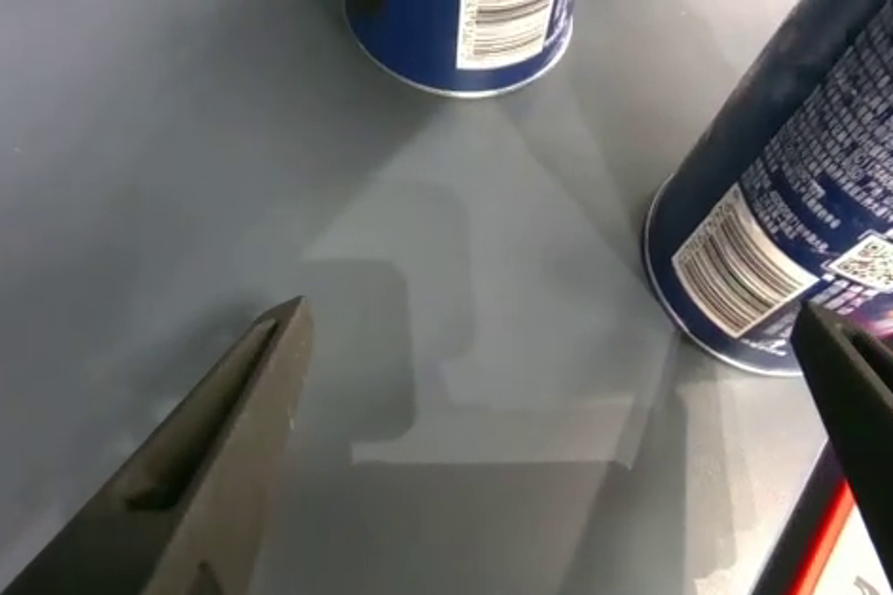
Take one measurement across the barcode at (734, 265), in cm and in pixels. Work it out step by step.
Physical span: about 2.3 cm
Endpoints: (700, 226), (773, 311)
Apparent span = sqrt((773 - 700)^2 + (311 - 226)^2) = 112 px
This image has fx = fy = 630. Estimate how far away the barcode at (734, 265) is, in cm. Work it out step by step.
Distance = focal length * physical span / apparent span = 630 * 2.3 / 112 = 12.9 cm
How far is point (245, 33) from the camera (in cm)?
17.4
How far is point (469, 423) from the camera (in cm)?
14.4
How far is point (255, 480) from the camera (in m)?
0.096
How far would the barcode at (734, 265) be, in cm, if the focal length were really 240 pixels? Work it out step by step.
Distance = focal length * physical span / apparent span = 240 * 2.3 / 112 = 4.9 cm
